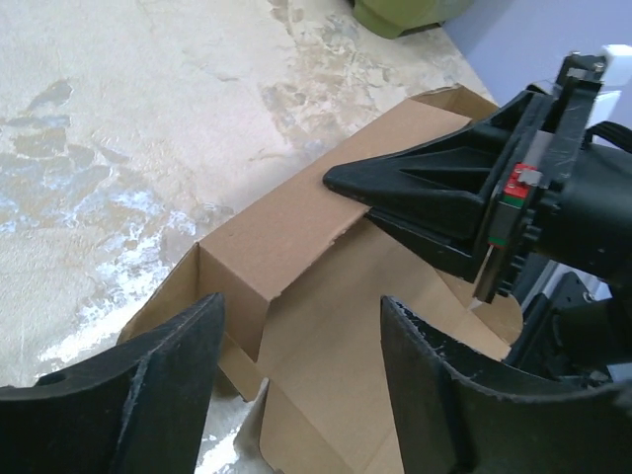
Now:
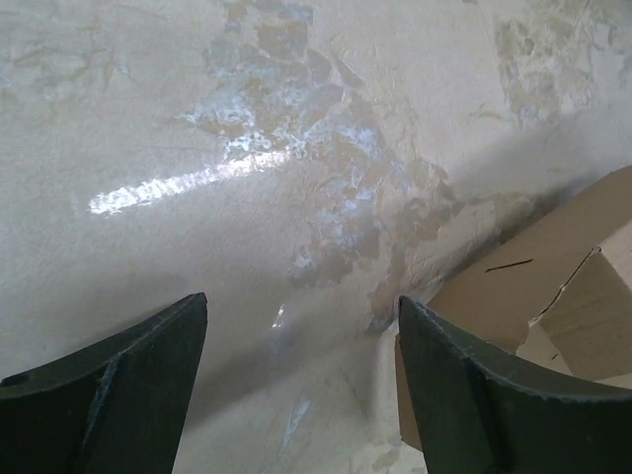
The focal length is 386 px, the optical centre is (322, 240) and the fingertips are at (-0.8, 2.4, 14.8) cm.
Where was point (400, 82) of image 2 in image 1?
[169, 150]
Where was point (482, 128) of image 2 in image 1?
[266, 167]
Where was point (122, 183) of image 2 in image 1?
out of view
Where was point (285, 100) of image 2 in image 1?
[50, 186]
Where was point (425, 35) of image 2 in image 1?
[188, 111]
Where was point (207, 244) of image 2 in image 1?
out of view
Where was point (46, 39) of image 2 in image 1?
out of view
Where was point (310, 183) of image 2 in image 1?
[86, 245]
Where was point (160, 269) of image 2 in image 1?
out of view
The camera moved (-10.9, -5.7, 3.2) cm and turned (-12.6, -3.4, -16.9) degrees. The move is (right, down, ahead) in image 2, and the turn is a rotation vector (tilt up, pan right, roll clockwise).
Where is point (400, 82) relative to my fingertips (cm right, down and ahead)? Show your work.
In image 1: (169, 150)
Lens distortion: small
Corrected for the turn = (169, 150) rotated by (12.6, 3.4, 16.9) degrees = (230, 16)
Disparity in x = 230 - 400 = -170 px
Pixels from centre = 230 - 322 = -92 px
Depth = (focal length · move right - pixels from centre · move ahead) / disparity = (386 · (-10.9) - (-92) · 3.2) / (-170) = (-4207.4 - (-294.4)) / (-170) = -3913 / (-170) = 23.0 cm
Right of the camera = (x - centre x) · depth / focal length = (400 - 322) · 23.0 / 386 = 4.6 cm
Down from the camera = (y - centre y) · depth / focal length = (82 - 240) · 23.0 / 386 = -9.4 cm
From the fingertips = (right, down, depth) - fingertips = (4.6, -9.4, 23.0) - (-0.8, 2.4, 14.8) = (5.4, -11.8, 8.2) cm
Would closing now pinch that exact spot? no
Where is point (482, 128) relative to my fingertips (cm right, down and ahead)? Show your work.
In image 1: (266, 167)
Lens distortion: small
Corrected for the turn = (266, 167) rotated by (12.6, 3.4, 16.9) degrees = (324, 65)
Disparity in x = 324 - 482 = -158 px
Pixels from centre = 324 - 322 = 2 px
Depth = (focal length · move right - pixels from centre · move ahead) / disparity = (386 · (-10.9) - 2 · 3.2) / (-158) = (-4207.4 - 6.4) / (-158) = -4213.8 / (-158) = 26.7 cm
Right of the camera = (x - centre x) · depth / focal length = (482 - 322) · 26.7 / 386 = 11.1 cm
Down from the camera = (y - centre y) · depth / focal length = (128 - 240) · 26.7 / 386 = -7.7 cm
From the fingertips = (right, down, depth) - fingertips = (11.1, -7.7, 26.7) - (-0.8, 2.4, 14.8) = (11.9, -10.1, 11.9) cm
Would closing now pinch that exact spot? no
